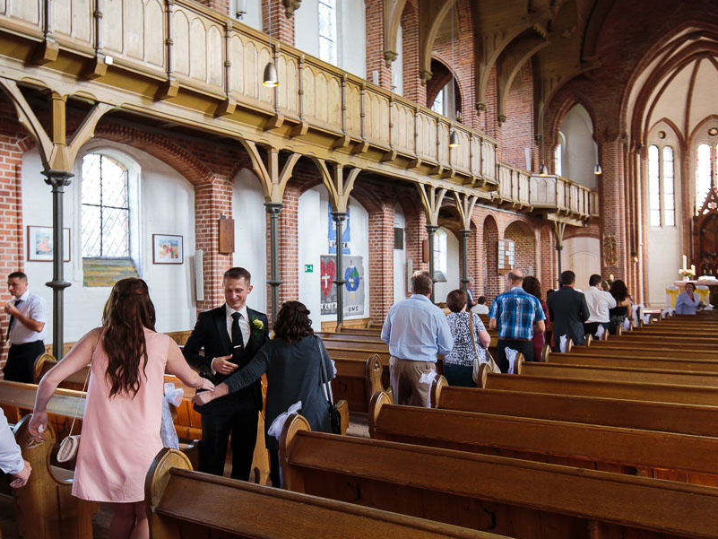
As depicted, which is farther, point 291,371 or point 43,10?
point 43,10

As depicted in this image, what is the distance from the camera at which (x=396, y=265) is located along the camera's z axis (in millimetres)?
17040

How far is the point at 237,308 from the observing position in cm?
408

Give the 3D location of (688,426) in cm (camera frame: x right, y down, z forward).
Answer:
(194, 93, 347)

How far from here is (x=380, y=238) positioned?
1567 cm

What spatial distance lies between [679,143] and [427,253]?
20.5m

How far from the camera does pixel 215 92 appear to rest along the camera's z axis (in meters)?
8.72

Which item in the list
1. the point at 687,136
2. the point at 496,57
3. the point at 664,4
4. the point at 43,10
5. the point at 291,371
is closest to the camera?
the point at 291,371

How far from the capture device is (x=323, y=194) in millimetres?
14379

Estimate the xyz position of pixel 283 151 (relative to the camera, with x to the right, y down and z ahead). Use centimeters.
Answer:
(-135, -212, 1072)

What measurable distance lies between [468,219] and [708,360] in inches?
419

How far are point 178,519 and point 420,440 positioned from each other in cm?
176

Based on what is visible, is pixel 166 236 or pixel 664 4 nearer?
pixel 166 236

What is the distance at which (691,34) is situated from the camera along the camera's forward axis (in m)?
24.1

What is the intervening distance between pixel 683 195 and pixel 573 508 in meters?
32.4

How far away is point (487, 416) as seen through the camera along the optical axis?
3520 millimetres

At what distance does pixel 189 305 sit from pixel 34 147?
3.74 meters

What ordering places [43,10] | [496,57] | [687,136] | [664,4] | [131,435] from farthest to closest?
[687,136], [664,4], [496,57], [43,10], [131,435]

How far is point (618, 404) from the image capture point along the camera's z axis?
12.3ft

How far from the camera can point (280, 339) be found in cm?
381

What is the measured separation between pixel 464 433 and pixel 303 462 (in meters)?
1.11

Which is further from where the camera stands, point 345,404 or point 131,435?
point 345,404

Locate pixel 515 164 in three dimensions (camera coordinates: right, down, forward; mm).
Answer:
(5982, -3995, 22675)
